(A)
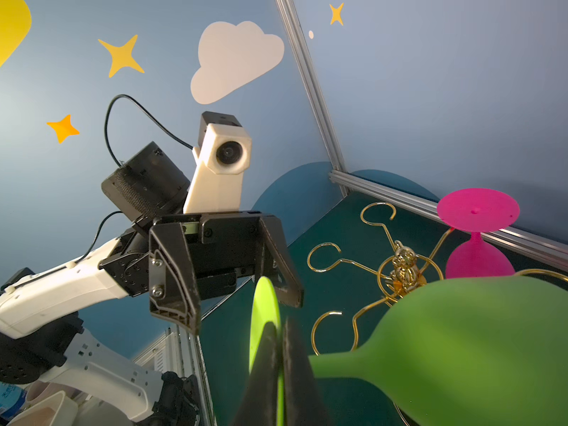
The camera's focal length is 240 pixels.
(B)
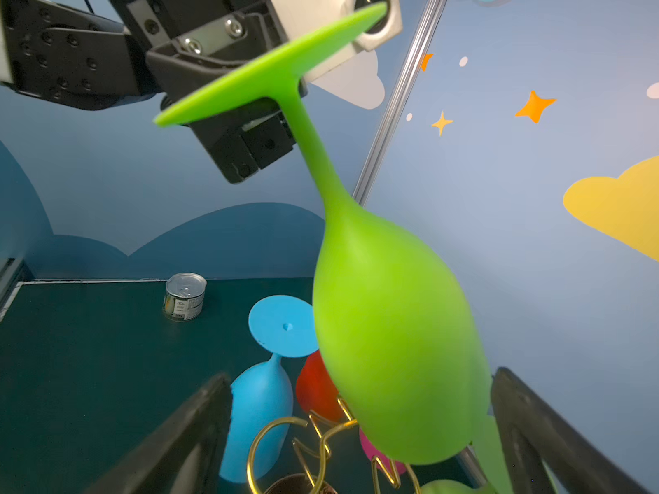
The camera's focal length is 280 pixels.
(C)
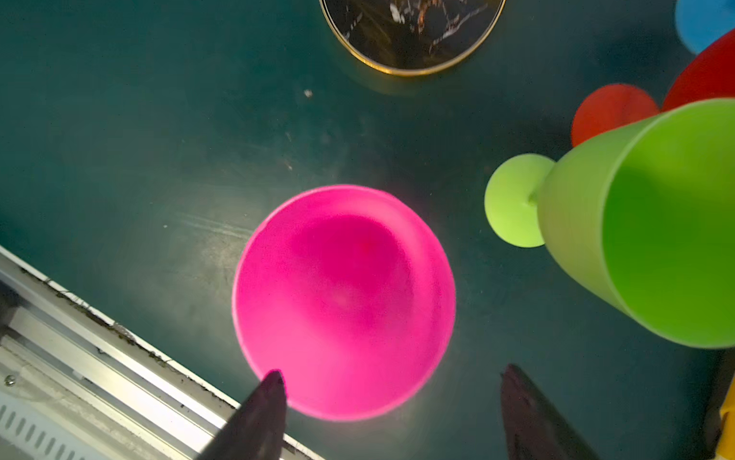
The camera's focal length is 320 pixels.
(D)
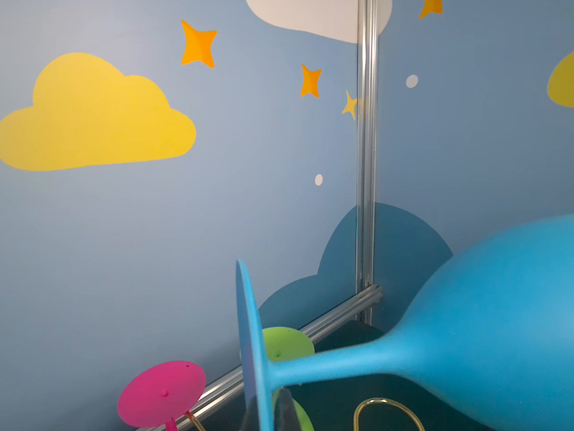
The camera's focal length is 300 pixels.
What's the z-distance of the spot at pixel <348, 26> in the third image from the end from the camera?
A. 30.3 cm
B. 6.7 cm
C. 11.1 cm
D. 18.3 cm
B
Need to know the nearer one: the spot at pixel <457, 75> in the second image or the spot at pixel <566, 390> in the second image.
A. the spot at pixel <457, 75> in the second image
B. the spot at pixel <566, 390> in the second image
B
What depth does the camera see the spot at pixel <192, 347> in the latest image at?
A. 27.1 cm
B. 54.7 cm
B
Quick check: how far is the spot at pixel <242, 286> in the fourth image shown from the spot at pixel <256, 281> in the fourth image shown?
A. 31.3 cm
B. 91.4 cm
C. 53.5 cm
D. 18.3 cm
C
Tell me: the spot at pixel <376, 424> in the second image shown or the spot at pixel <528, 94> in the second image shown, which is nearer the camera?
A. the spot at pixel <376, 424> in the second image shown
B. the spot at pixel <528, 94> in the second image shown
A
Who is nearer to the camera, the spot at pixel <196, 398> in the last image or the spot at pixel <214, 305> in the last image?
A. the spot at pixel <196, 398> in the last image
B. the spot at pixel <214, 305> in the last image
A
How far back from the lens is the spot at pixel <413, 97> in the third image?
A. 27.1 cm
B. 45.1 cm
A
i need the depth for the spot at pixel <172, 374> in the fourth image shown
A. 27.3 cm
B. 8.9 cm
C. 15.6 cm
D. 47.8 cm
A
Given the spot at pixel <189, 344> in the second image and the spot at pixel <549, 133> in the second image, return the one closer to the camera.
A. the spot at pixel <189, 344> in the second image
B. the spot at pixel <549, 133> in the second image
B
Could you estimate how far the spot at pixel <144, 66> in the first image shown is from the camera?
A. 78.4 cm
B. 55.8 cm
B
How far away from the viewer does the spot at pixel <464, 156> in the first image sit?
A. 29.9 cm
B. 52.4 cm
B
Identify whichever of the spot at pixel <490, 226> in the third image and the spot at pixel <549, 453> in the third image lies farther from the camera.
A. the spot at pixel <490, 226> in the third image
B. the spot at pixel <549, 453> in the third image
A
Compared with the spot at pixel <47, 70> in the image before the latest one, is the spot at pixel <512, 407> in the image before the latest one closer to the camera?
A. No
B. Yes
B
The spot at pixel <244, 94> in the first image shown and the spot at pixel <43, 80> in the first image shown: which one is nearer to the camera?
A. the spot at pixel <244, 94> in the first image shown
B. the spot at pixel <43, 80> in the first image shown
B
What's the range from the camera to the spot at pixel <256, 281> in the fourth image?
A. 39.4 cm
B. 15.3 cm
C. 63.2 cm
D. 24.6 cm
C
